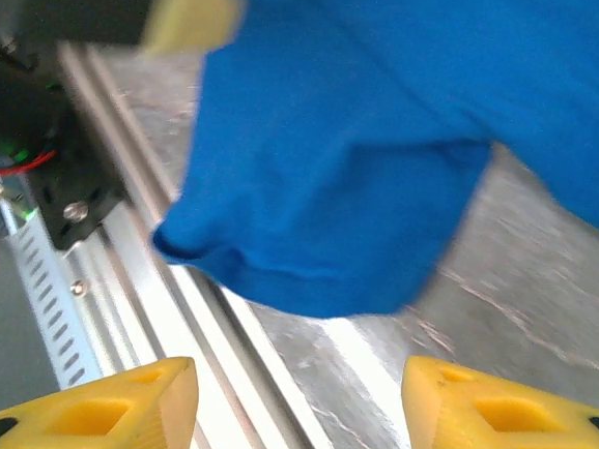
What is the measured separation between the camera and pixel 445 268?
0.549 feet

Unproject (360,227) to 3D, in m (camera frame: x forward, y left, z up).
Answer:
(0.183, -0.027, -0.001)

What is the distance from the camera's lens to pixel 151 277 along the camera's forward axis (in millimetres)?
241

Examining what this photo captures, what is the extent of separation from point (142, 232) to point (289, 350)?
4.82 inches

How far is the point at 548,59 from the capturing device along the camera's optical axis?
15.5cm

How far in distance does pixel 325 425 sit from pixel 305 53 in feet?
0.593

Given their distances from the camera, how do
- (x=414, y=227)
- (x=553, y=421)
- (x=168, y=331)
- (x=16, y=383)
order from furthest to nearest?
(x=16, y=383) > (x=168, y=331) > (x=414, y=227) > (x=553, y=421)

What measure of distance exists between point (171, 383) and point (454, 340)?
0.123 m

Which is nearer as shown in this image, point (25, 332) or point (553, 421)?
point (553, 421)

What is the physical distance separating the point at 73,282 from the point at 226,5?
217 millimetres

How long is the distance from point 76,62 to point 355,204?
258 millimetres

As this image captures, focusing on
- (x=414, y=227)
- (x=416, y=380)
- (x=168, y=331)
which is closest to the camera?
(x=416, y=380)

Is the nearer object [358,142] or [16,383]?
[358,142]

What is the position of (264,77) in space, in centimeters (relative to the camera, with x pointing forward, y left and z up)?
(22.0, 1.9, 8.0)

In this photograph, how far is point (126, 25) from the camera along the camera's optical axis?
0.375 ft

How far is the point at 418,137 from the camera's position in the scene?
17.4 centimetres

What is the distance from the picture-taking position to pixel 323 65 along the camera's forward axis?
0.201 metres

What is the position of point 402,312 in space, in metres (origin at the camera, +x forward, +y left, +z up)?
(0.173, -0.044, -0.038)

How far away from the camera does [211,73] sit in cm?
23.7

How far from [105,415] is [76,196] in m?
0.236

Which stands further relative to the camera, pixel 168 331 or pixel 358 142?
pixel 168 331

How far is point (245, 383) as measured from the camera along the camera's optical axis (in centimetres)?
20.0

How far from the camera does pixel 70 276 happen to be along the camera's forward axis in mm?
273
